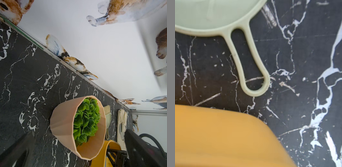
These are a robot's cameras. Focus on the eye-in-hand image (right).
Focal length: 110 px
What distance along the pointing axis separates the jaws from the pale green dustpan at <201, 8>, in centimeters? about 2.5cm
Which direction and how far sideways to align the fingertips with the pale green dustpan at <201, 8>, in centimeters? 2.9cm left
